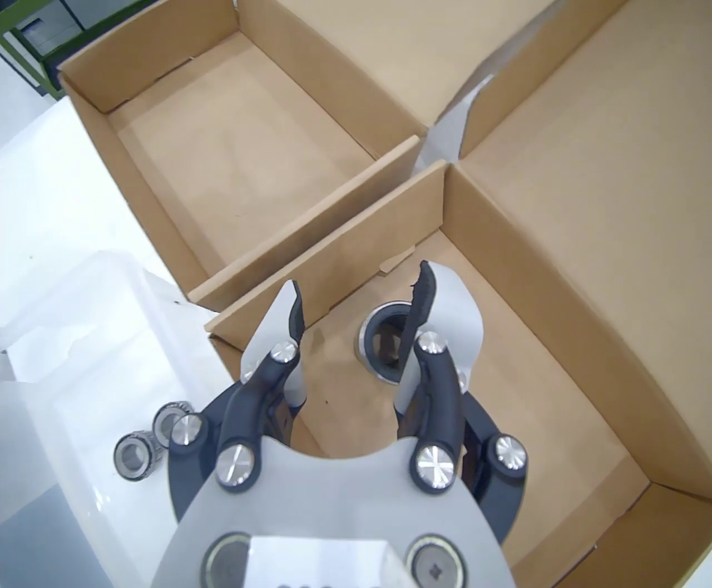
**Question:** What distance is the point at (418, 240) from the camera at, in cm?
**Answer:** 23.1 cm from the camera.

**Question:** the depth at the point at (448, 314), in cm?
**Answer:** Roughly 9.5 cm from the viewpoint.

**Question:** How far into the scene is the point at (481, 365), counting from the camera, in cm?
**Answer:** The depth is 21.7 cm.

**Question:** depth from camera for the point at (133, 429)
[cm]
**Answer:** Somewhere near 22.0 cm.

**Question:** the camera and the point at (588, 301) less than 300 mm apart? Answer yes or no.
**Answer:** Yes

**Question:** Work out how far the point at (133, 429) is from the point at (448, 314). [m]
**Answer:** Best guess: 0.281 m.

